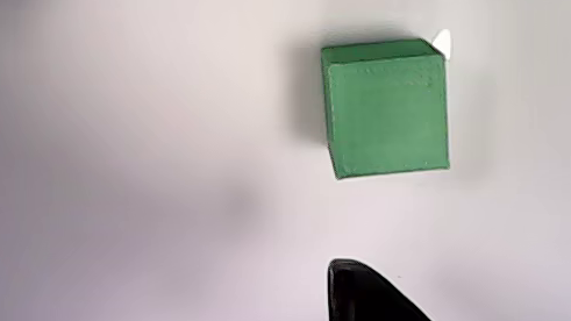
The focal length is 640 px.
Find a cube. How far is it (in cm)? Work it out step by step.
Pixel: (386, 88)
Edges: (381, 43), (393, 173)
Size in pixels = √((393 − 381)² + (173 − 43)²) = 131 px
Actual size ≈ 2.6 cm
Depth = focal length × actual size ÷ size in pixels = 640 × 2.6 ÷ 131 = 12.7 cm
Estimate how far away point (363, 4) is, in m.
0.128
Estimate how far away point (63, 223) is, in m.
0.140
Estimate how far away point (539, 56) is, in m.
0.129
